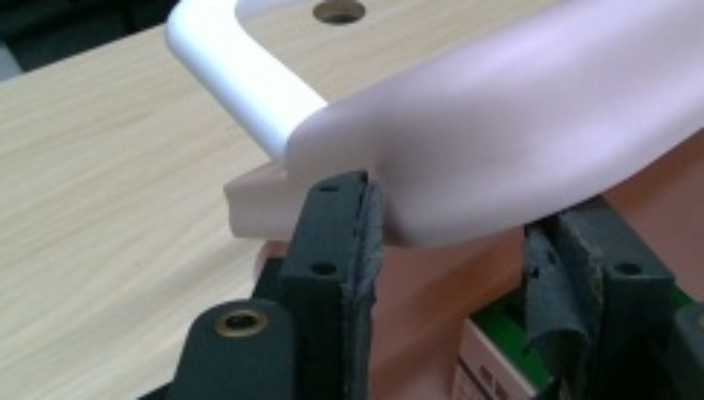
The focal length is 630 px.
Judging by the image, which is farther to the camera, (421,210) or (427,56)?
(427,56)

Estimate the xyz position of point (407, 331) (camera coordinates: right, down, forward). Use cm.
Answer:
(2.9, 6.9, 32.9)

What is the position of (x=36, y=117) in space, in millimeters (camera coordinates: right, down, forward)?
(-235, -62, 486)

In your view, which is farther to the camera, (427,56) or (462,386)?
(427,56)

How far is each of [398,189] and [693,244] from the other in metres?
0.27

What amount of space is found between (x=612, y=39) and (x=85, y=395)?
0.31m

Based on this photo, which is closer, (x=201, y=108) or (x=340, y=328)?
(x=340, y=328)

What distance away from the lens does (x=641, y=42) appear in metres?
0.09

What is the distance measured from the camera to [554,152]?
0.290ft

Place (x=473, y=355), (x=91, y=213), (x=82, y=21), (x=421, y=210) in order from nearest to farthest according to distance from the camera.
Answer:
1. (x=421, y=210)
2. (x=473, y=355)
3. (x=91, y=213)
4. (x=82, y=21)

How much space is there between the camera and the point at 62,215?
412mm

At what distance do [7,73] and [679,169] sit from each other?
1601 mm

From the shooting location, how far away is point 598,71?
8.9 cm

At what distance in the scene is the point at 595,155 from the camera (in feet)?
0.29

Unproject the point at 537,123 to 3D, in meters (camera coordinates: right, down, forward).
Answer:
(0.026, -0.011, 0.087)

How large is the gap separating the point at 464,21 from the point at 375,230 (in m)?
0.52

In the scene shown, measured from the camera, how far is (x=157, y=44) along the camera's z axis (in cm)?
55.4

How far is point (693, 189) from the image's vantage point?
0.29m

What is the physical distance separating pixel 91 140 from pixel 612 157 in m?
0.44

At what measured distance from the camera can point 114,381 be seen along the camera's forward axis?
328 millimetres

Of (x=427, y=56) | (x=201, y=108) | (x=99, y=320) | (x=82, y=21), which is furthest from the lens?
(x=82, y=21)

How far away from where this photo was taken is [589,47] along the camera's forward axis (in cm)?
8.8

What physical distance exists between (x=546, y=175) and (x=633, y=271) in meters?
0.02
